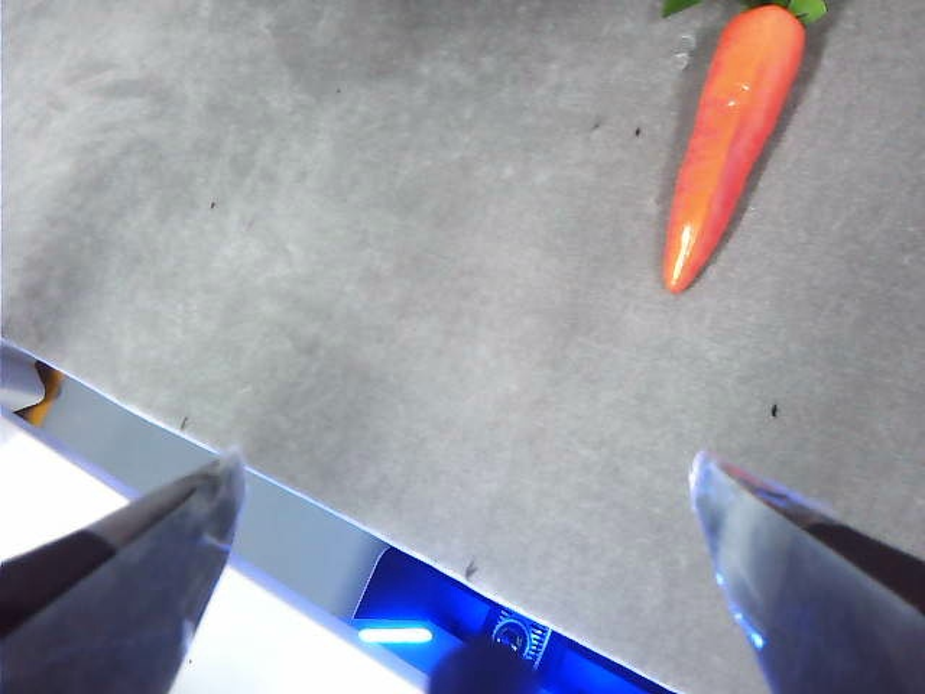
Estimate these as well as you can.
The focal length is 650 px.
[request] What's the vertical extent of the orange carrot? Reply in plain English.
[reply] The orange carrot stands 1.5 in high.
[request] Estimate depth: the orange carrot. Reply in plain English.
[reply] Seen from the camera, the orange carrot lies at a depth of 11.9 in.
